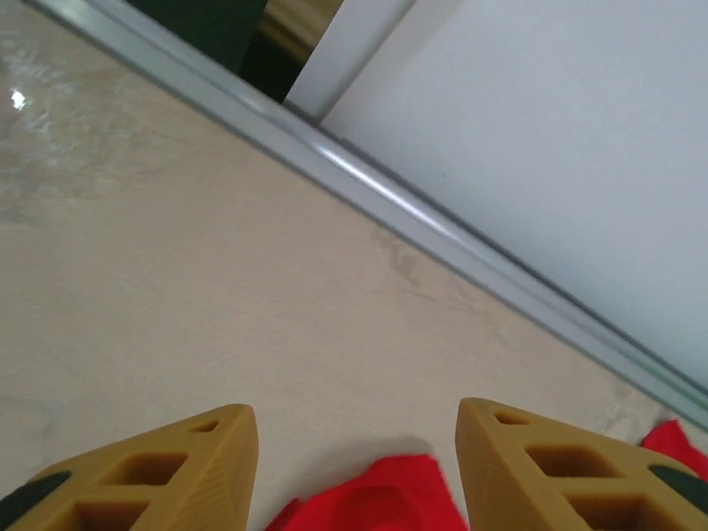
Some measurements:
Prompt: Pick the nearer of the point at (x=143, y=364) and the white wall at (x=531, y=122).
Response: The point at (x=143, y=364)

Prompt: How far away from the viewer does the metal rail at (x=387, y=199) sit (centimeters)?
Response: 35.0 cm

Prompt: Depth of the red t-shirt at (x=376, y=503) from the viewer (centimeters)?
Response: 25.3 cm

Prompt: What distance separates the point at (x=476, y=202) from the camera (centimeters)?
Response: 42.8 cm

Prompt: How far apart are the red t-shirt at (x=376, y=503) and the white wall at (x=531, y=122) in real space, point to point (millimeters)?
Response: 293 mm

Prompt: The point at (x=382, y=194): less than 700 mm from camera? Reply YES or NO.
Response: YES

